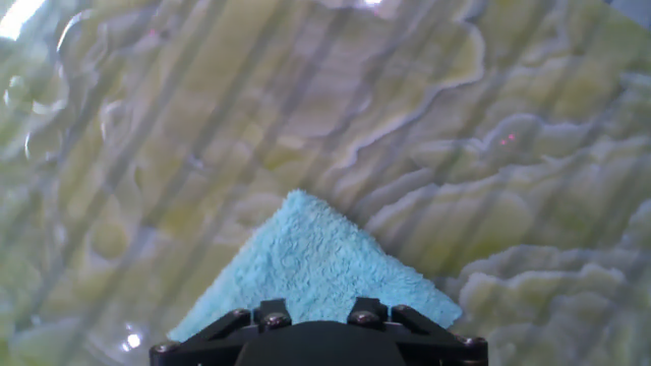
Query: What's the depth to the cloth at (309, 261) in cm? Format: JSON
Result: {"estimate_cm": 31.4}
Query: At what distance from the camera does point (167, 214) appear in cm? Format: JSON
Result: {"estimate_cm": 32.9}
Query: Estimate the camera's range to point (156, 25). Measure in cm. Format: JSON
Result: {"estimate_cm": 32.5}
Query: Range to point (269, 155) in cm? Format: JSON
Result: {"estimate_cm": 33.0}
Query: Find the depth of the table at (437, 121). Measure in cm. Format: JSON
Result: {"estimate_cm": 33.1}
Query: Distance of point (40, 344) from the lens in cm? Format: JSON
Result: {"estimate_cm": 33.1}
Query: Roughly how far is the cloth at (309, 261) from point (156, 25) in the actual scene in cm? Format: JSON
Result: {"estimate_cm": 19.7}
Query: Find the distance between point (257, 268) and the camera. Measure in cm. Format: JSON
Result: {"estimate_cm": 31.2}
